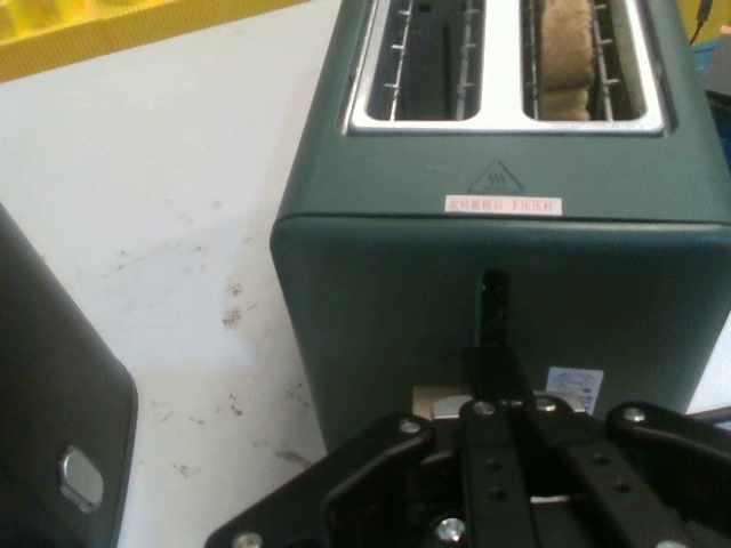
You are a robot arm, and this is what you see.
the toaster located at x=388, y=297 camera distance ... 197 mm
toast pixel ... x=562, y=58
